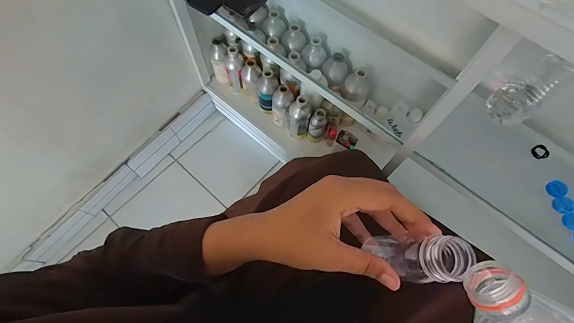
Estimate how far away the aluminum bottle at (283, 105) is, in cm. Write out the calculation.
Edges: (287, 86), (274, 123)
Physical span ≈ 13.1 cm
Span in the image = √((287 − 274)² + (123 − 86)²) = 39 px
Focal length ≈ 300 px
Distance from the camera = focal length × physical span / span in the image = 300 × 13.1 / 39 = 100.8 cm
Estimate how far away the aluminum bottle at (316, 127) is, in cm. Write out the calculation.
Edges: (321, 108), (314, 142)
Physical span ≈ 11.7 cm
Span in the image = √((321 − 314)² + (142 − 108)²) = 35 px
Distance from the camera = focal length × physical span / span in the image = 300 × 11.7 / 35 = 100.3 cm
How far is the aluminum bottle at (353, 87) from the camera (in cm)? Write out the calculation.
Edges: (363, 69), (350, 102)
Physical span ≈ 10.8 cm
Span in the image = √((363 − 350)² + (102 − 69)²) = 35 px
Distance from the camera = focal length × physical span / span in the image = 300 × 10.8 / 35 = 92.6 cm
